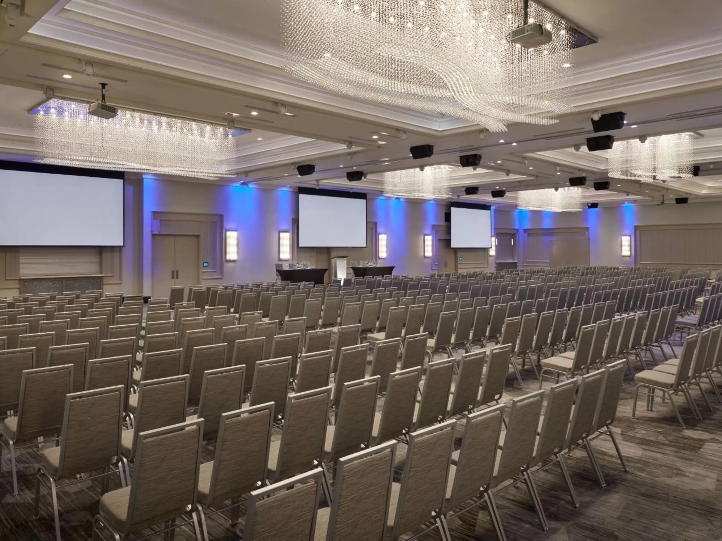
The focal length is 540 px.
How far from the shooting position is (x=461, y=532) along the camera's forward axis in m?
3.15

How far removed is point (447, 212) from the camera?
26.3m

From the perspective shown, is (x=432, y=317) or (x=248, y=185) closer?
(x=432, y=317)

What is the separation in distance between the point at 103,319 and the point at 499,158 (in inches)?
401

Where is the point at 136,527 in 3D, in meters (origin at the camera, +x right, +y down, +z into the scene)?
(-1.02, 1.17, 2.43)

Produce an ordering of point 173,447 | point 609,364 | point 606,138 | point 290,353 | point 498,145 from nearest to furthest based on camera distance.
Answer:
point 173,447 < point 609,364 < point 290,353 < point 606,138 < point 498,145

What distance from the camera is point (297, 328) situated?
254 inches

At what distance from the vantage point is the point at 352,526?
85.5 inches

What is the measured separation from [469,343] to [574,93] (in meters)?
4.44

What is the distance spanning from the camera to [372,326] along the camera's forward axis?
27.9ft

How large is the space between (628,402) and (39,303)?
895 centimetres

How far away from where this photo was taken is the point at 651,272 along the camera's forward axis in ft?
59.2

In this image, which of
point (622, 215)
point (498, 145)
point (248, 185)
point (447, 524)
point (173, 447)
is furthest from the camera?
point (622, 215)

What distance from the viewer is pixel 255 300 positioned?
10.1 meters

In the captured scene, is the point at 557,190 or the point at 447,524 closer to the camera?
the point at 447,524

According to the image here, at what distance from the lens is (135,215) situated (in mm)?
15925

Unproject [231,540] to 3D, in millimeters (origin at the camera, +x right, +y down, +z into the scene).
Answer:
(-723, 1505, 2993)

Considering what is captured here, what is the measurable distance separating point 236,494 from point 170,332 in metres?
3.84

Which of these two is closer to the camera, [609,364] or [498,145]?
[609,364]

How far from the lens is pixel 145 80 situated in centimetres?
686

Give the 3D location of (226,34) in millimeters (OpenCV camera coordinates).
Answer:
(-1717, -3014, 6860)

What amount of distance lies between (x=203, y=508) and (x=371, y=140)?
9.25m

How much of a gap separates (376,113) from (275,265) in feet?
35.3
